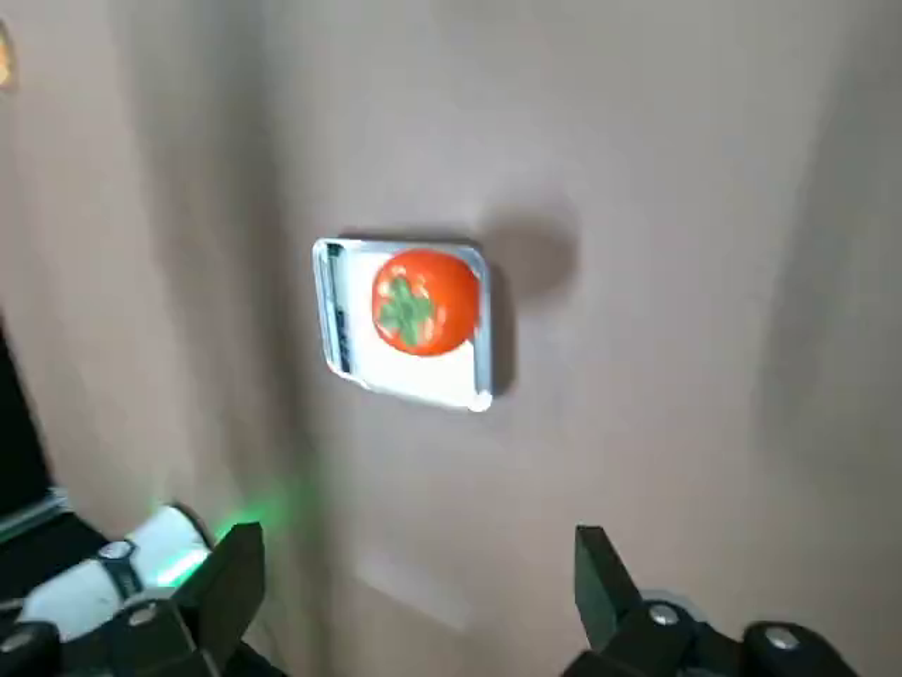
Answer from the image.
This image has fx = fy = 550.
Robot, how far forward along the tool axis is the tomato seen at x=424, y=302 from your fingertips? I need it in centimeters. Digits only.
24
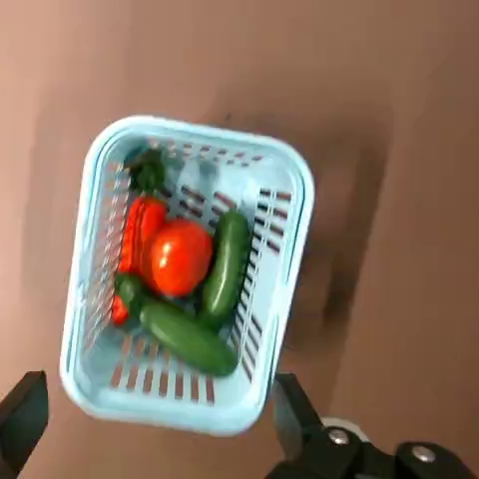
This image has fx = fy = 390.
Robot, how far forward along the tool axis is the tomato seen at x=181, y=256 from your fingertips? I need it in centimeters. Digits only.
27
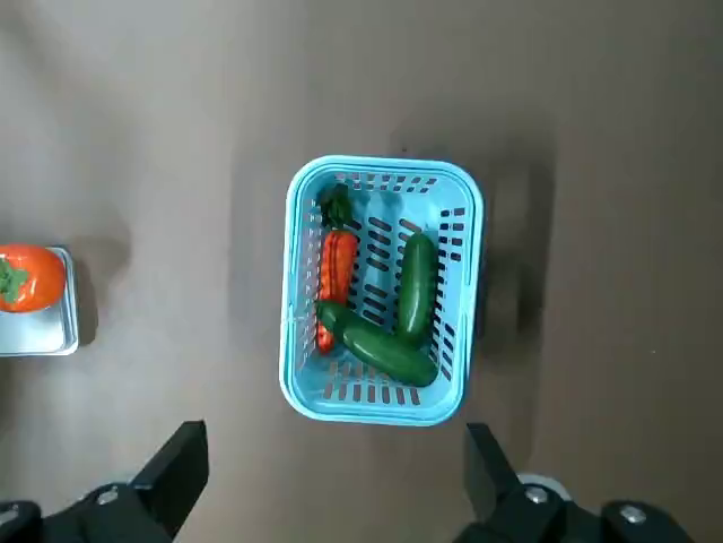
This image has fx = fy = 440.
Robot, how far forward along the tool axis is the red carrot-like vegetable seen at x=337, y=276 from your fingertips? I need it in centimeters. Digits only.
41
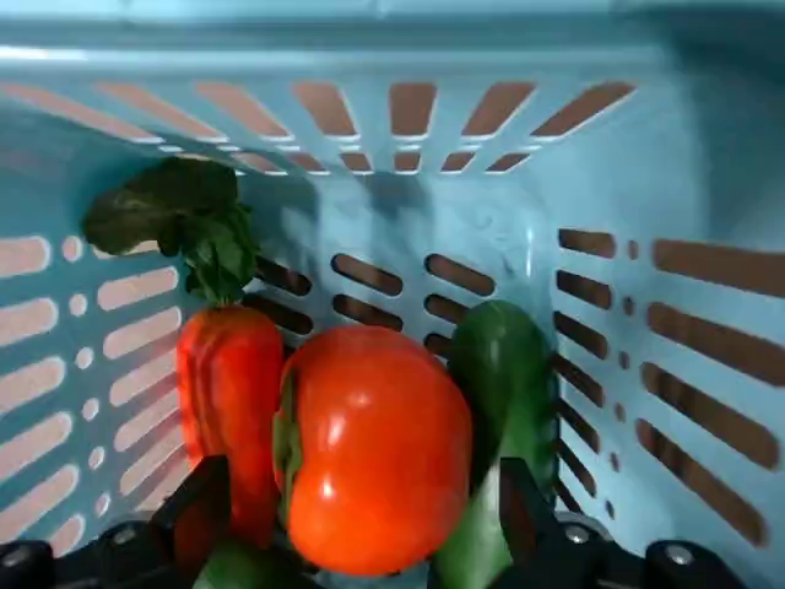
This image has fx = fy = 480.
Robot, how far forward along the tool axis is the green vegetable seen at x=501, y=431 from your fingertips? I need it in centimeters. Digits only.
3
